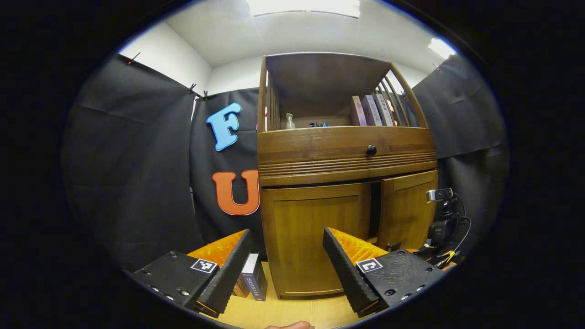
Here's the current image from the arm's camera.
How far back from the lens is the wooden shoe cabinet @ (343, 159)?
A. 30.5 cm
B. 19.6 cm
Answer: A
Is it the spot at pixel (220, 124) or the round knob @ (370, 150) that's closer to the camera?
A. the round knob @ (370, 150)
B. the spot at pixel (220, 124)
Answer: A
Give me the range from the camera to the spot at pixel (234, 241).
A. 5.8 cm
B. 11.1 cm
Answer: B
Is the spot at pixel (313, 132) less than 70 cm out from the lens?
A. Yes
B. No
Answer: A
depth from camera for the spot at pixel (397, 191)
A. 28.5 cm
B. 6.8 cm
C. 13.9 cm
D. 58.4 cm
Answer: A
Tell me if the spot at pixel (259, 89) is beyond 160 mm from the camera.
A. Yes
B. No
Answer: A
